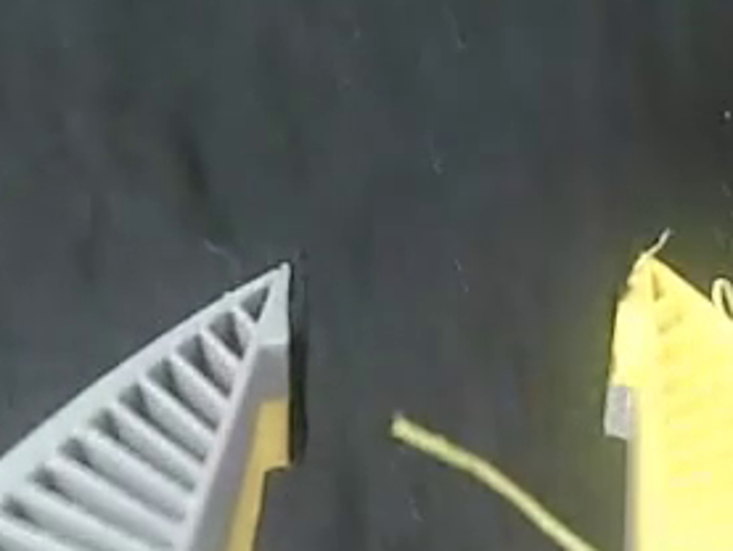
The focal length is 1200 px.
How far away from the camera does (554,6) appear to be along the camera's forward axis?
194mm

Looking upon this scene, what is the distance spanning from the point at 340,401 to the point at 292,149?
44 millimetres

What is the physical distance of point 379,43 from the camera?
206mm

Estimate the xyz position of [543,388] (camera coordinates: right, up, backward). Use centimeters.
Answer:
(2.8, -1.8, -19.3)

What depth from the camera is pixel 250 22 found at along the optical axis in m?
0.22

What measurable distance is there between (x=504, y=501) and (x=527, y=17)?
7.9 cm

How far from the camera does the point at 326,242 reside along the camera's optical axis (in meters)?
0.21

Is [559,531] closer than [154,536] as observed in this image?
No

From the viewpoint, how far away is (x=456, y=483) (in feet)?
0.65

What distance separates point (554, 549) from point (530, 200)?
0.06 m

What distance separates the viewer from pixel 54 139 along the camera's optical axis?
0.23m

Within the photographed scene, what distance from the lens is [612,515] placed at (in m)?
0.19

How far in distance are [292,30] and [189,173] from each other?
3.2 centimetres

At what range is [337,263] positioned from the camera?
20.8cm

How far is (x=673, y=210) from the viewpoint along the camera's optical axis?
18.6cm

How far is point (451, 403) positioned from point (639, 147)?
2.04 inches

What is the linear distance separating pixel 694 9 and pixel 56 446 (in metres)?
0.13

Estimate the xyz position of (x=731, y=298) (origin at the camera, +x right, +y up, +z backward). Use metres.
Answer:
(0.055, -0.003, -0.180)

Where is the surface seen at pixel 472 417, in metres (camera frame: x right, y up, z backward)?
(0.017, -0.023, -0.198)

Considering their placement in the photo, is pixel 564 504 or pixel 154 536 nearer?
pixel 154 536

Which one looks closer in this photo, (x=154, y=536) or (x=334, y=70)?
(x=154, y=536)
